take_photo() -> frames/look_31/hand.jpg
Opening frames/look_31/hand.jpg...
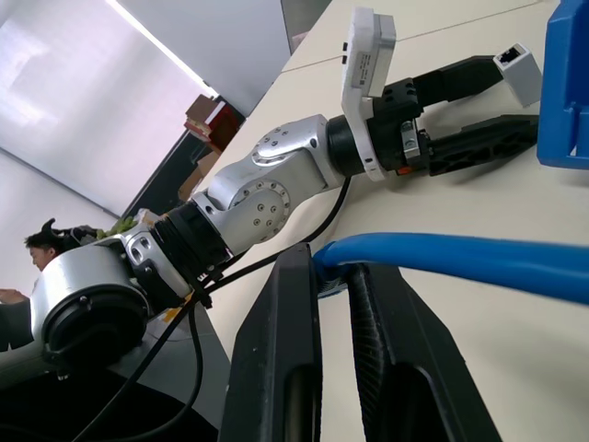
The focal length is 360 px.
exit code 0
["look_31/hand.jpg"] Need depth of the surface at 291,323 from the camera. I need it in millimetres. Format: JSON {"value_mm": 65}
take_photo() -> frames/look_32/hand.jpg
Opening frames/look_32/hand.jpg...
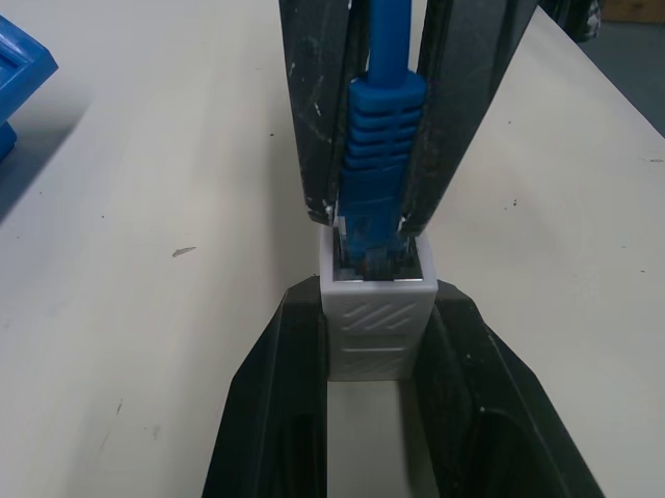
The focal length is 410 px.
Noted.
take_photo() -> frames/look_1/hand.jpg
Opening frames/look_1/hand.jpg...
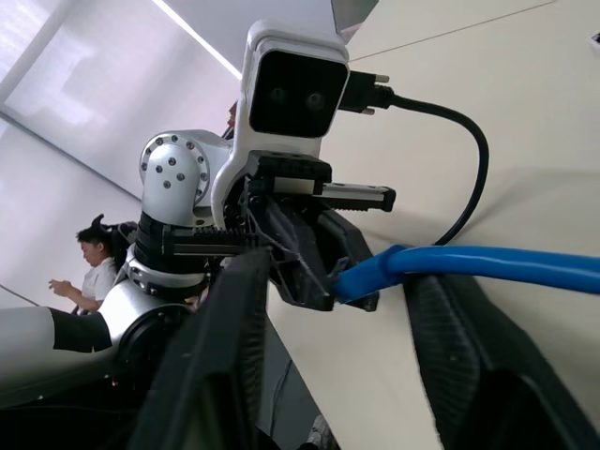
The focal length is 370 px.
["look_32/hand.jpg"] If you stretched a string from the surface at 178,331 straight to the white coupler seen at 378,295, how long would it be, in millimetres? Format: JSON {"value_mm": 59}
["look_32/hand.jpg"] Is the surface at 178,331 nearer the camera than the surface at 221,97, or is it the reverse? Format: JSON {"value": "surface at 178,331"}
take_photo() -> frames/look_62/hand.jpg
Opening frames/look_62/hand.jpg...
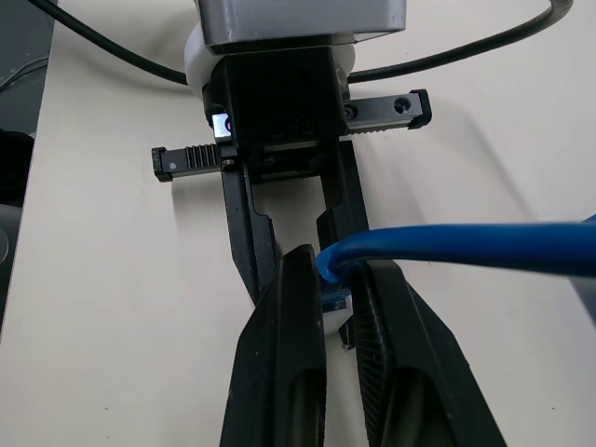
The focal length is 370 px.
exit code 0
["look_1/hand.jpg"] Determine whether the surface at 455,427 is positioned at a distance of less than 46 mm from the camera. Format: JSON {"value": false}
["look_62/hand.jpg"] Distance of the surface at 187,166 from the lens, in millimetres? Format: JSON {"value_mm": 136}
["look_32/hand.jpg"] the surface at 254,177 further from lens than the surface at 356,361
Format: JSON {"value": true}
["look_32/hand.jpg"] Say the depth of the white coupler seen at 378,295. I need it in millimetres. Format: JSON {"value_mm": 72}
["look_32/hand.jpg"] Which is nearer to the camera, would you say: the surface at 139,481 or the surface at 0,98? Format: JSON {"value": "surface at 139,481"}
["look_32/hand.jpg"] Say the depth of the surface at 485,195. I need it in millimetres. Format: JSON {"value_mm": 136}
